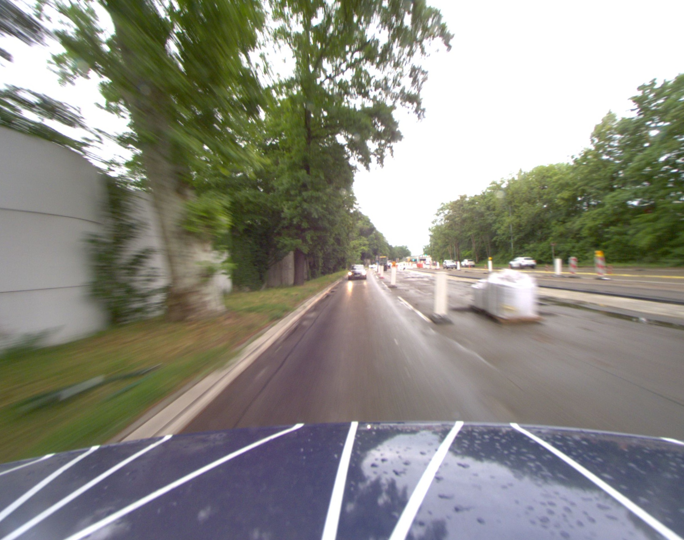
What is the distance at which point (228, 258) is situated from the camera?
17.1 meters

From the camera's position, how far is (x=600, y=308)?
30.9 feet

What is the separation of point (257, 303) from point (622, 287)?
1608 cm

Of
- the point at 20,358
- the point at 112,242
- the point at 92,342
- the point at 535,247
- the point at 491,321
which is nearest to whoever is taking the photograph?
the point at 20,358

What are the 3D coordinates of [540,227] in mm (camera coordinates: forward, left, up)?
(53185, -35091, 7560)

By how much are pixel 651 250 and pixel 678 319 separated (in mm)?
28389

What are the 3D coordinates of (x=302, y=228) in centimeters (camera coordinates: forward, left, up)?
(1895, 231, 253)

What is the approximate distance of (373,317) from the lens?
9.51 metres

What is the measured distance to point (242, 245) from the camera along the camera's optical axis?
19.5 m

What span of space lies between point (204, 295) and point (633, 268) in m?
34.2

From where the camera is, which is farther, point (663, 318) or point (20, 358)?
point (663, 318)

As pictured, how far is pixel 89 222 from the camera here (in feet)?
25.0

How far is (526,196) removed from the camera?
164ft

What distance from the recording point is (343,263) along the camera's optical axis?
58520 millimetres

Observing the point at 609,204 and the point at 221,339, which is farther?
the point at 609,204

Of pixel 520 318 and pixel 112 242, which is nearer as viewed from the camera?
pixel 520 318

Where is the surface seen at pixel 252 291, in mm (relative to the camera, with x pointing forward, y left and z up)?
(19983, 5615, -1366)

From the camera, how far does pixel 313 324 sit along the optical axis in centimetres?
872

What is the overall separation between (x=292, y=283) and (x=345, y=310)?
15.1 metres

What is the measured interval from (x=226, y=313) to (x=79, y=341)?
303 cm

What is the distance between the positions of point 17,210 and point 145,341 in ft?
10.9

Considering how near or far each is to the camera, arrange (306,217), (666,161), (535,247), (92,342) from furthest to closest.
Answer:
1. (535,247)
2. (666,161)
3. (306,217)
4. (92,342)

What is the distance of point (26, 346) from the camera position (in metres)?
6.07
